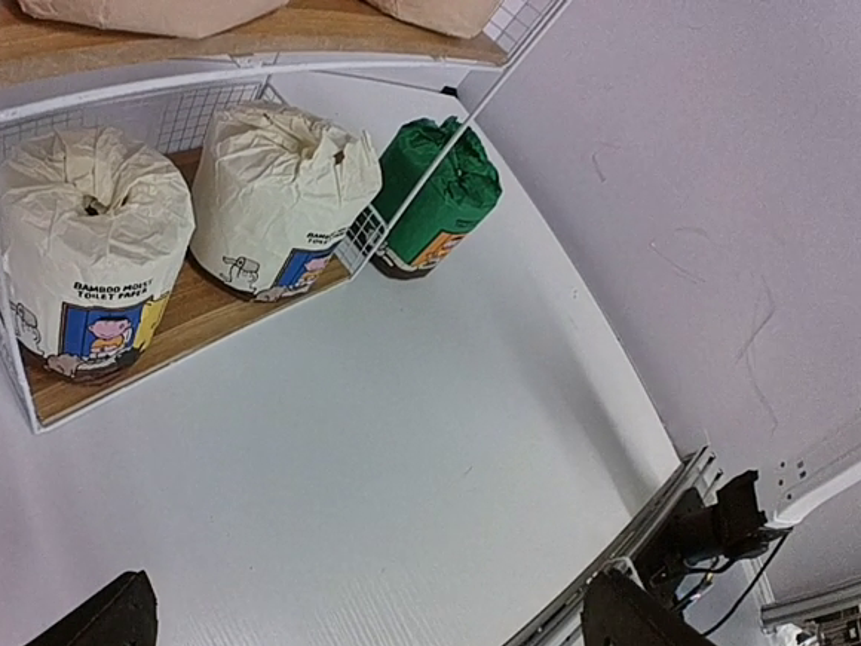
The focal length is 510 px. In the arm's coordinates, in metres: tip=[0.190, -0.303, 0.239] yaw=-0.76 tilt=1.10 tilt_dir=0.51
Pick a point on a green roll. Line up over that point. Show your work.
Green roll: at (460, 193)
Where the gripper would land: (175, 615)
Offset right in the picture: about 0.160 m
Offset up in the picture: about 0.344 m
Picture right, in the arm's axes = (cos(yaw), sin(yaw)) = (cos(-0.76), sin(-0.76)) = (0.725, -0.689)
Picture up, in the arm's axes = (-sin(yaw), cos(yaw)) = (0.689, 0.725)
Move = offset right * picture right + offset up * picture up = 0.160 * (0.725, -0.689) + 0.344 * (0.689, 0.725) = (0.353, 0.139) m
New position = tip + move = (0.190, -0.303) + (0.353, 0.139) = (0.543, -0.164) m
Distance to move = sqrt(0.353^2 + 0.139^2) = 0.379 m
Lined up to begin with (within 0.02 m)? 0.379 >= 0.02, so no
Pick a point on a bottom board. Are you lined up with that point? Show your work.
Bottom board: at (202, 312)
Where the gripper would land: (175, 615)
Offset right in the picture: about -0.016 m, ignoring height (the point only appears right of the landing spot because of the viewpoint)
Offset up in the picture: about 0.214 m
Picture right, in the arm's axes = (cos(yaw), sin(yaw)) = (cos(-0.76), sin(-0.76)) = (0.725, -0.689)
Picture up, in the arm's axes = (-sin(yaw), cos(yaw)) = (0.689, 0.725)
Move = offset right * picture right + offset up * picture up = -0.016 * (0.725, -0.689) + 0.214 * (0.689, 0.725) = (0.136, 0.166) m
New position = tip + move = (0.190, -0.303) + (0.136, 0.166) = (0.326, -0.137) m
Distance to move = sqrt(0.136^2 + 0.166^2) = 0.215 m
Lined up (within 0.02 m)? 0.215 >= 0.02, so no
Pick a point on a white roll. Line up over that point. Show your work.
White roll: at (97, 219)
Where the gripper would land: (175, 615)
Offset right in the picture: about -0.097 m
Offset up in the picture: about 0.172 m
Picture right, in the arm's axes = (cos(yaw), sin(yaw)) = (cos(-0.76), sin(-0.76)) = (0.725, -0.689)
Picture up, in the arm's axes = (-sin(yaw), cos(yaw)) = (0.689, 0.725)
Move = offset right * picture right + offset up * picture up = -0.097 * (0.725, -0.689) + 0.172 * (0.689, 0.725) = (0.048, 0.192) m
New position = tip + move = (0.190, -0.303) + (0.048, 0.192) = (0.238, -0.111) m
Distance to move = sqrt(0.048^2 + 0.192^2) = 0.198 m
Lined up to begin with (within 0.02 m)? 0.198 >= 0.02, so no
